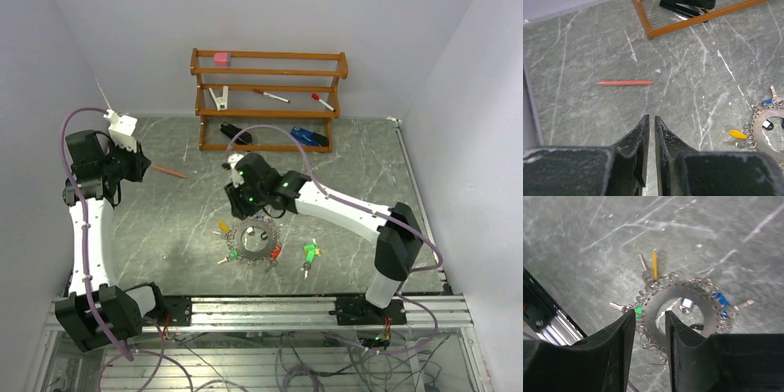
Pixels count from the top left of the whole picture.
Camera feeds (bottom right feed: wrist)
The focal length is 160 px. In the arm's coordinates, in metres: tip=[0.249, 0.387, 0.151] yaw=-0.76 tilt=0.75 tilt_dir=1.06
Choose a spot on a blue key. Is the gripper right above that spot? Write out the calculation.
Blue key: at (719, 300)
Where the gripper would land: (672, 290)
Gap right in the picture ≈ 0.080 m
Gap up in the picture ≈ -0.013 m
Picture right, in the arm's axes = (cos(yaw), sin(yaw)) = (cos(-0.76), sin(-0.76)) = (0.725, -0.689)
Picture up, in the arm's axes = (-sin(yaw), cos(yaw)) = (0.689, 0.725)
Move = gap right · picture right + gap up · picture up = 0.080 · (0.725, -0.689) + (-0.013) · (0.689, 0.725) = (0.049, -0.065) m
Target = tip + move = (0.249, 0.387) + (0.049, -0.065) = (0.298, 0.322) m
Length of the move = √(0.049² + (-0.065)²) = 0.081 m
Lined up (within 0.02 m)? 0.081 ≥ 0.02, so no
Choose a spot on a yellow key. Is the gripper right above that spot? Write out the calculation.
Yellow key: at (654, 264)
Where the gripper would land: (672, 290)
Gap right in the picture ≈ -0.031 m
Gap up in the picture ≈ 0.045 m
Picture right, in the arm's axes = (cos(yaw), sin(yaw)) = (cos(-0.76), sin(-0.76)) = (0.725, -0.689)
Picture up, in the arm's axes = (-sin(yaw), cos(yaw)) = (0.689, 0.725)
Move = gap right · picture right + gap up · picture up = -0.031 · (0.725, -0.689) + 0.045 · (0.689, 0.725) = (0.009, 0.054) m
Target = tip + move = (0.249, 0.387) + (0.009, 0.054) = (0.258, 0.441) m
Length of the move = √(0.009² + 0.054²) = 0.055 m
Lined up (within 0.02 m)? 0.055 ≥ 0.02, so no
